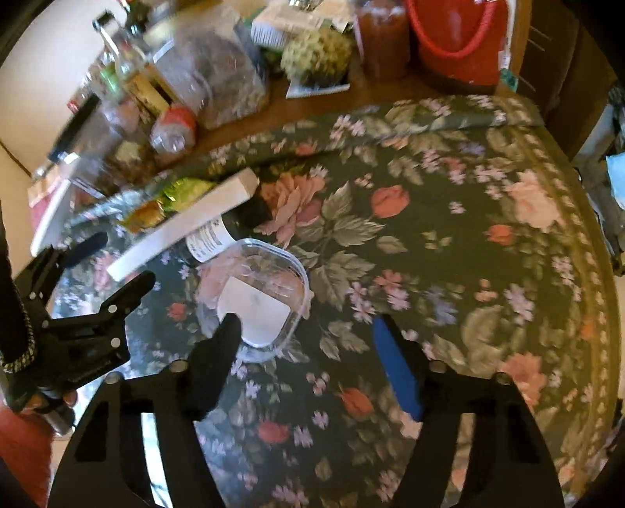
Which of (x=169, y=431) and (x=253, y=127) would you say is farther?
(x=253, y=127)

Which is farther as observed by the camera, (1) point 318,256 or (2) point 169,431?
(1) point 318,256

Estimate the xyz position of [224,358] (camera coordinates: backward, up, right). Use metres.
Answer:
(-0.086, -0.039, -0.032)

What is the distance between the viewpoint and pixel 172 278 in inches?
7.34

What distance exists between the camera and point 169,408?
0.052 meters

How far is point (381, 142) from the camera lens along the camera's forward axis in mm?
170

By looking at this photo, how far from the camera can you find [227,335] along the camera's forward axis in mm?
93

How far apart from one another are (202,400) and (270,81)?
12.33 inches

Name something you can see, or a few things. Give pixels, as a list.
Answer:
- glossy red plastic flask [457,35]

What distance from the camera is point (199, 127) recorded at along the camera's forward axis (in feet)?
0.785

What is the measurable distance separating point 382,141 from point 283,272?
129 millimetres

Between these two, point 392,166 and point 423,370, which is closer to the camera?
point 423,370

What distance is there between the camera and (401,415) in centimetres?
11.4

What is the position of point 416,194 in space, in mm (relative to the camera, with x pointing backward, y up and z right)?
(-151, 45, 77)

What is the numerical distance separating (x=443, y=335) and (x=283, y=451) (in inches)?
5.02

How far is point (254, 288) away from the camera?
0.162 metres

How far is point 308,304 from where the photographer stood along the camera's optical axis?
0.484ft

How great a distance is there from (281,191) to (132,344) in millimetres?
201
